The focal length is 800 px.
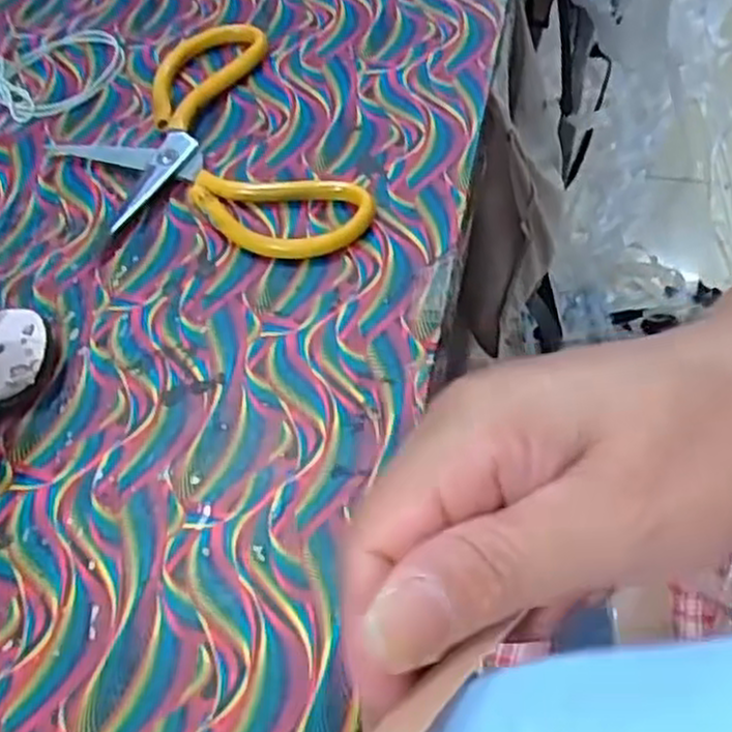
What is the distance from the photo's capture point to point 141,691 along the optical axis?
297 millimetres

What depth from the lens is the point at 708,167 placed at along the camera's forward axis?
1.371 m

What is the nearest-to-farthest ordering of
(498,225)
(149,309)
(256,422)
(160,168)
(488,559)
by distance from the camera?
(488,559)
(256,422)
(149,309)
(160,168)
(498,225)

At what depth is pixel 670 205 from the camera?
1.363 meters

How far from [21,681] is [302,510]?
124 mm

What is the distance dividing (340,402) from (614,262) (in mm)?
1018

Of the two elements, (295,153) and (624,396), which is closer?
(624,396)

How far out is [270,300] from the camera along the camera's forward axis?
15.62 inches

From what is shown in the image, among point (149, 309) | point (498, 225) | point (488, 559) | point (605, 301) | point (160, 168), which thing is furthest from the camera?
point (605, 301)

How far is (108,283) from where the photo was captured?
408mm

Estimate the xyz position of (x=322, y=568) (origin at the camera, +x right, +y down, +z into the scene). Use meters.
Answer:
(-0.017, 0.081, 0.317)

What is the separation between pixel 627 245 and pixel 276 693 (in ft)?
3.772

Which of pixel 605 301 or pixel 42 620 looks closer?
pixel 42 620

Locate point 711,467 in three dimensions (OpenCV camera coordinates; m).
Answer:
(0.074, 0.022, 0.172)

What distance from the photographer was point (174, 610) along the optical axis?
1.027 ft

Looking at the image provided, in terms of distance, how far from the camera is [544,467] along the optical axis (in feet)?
0.576

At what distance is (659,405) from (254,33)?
418mm

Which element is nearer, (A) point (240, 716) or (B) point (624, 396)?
(B) point (624, 396)

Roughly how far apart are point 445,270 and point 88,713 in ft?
0.823

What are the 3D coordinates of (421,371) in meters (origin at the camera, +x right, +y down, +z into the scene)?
(0.026, 0.002, 0.367)

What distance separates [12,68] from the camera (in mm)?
511

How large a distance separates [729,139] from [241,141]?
1.223 m

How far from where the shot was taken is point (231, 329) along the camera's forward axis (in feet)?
1.268
